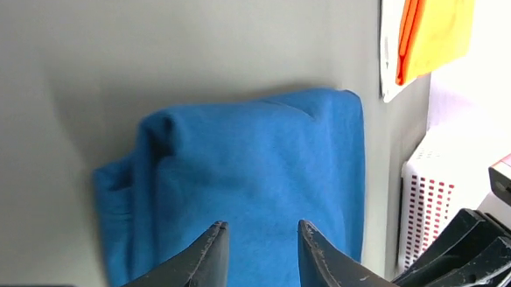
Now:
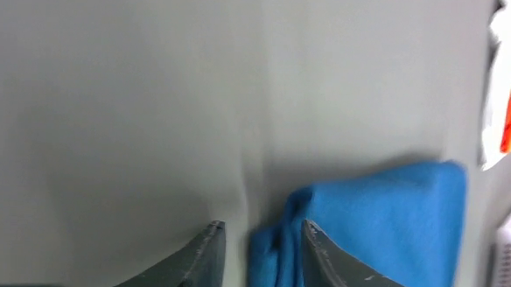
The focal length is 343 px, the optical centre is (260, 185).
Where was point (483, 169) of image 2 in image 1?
[385, 101]
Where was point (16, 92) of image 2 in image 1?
out of view
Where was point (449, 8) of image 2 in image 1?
out of view
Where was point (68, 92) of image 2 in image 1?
out of view
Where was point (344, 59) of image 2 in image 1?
out of view
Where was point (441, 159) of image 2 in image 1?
[335, 87]
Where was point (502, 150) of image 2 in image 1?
[398, 82]
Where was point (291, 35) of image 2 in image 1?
out of view
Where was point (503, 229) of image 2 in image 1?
[409, 162]
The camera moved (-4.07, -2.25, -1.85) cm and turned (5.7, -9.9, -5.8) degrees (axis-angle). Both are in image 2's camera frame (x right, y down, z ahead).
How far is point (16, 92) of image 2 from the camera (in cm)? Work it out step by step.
Same point in image 1: out of view, so can't triangulate
Depth by eye ≈ 9.5 cm
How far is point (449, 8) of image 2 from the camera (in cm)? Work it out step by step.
Same point in image 1: out of view, so can't triangulate
Depth by eye ≈ 27.0 cm
